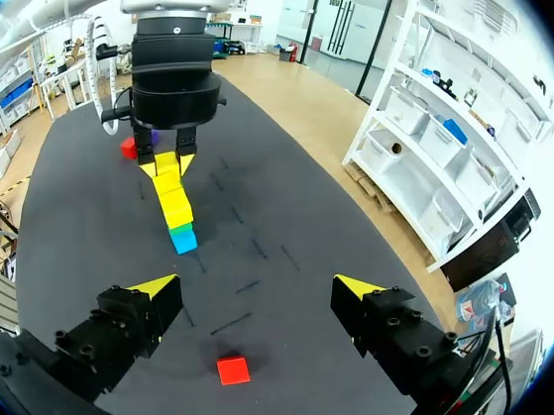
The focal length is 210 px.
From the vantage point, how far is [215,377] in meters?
0.179

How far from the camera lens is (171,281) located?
0.295ft

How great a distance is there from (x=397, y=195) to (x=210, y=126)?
1.379 meters

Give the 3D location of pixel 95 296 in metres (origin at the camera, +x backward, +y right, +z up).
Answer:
(-0.188, -0.249, -0.127)

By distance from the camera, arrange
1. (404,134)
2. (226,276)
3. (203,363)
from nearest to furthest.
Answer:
(203,363)
(226,276)
(404,134)

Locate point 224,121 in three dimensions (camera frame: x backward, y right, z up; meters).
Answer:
(-0.472, -0.127, 0.212)

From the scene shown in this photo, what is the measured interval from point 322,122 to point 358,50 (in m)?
1.758

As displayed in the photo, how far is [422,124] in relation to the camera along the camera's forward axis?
3.474 ft

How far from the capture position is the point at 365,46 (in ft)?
7.359

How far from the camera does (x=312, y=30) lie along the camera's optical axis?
8.793 ft

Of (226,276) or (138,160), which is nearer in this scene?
(138,160)

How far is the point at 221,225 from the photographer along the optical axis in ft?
1.005

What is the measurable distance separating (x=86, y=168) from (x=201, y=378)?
44.6 cm

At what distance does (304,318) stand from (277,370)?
80 mm

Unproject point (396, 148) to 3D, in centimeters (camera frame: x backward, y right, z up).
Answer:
(-119.1, 80.2, 39.0)

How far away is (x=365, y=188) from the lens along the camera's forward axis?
4.984ft

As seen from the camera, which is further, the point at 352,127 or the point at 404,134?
the point at 352,127

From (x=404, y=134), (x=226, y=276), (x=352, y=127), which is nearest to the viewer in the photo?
(x=226, y=276)

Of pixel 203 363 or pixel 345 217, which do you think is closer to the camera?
pixel 203 363

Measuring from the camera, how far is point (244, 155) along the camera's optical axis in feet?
1.337

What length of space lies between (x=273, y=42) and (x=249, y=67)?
47.61 inches

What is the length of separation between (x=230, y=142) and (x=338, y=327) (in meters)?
0.399

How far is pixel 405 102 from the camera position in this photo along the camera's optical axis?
1.009m
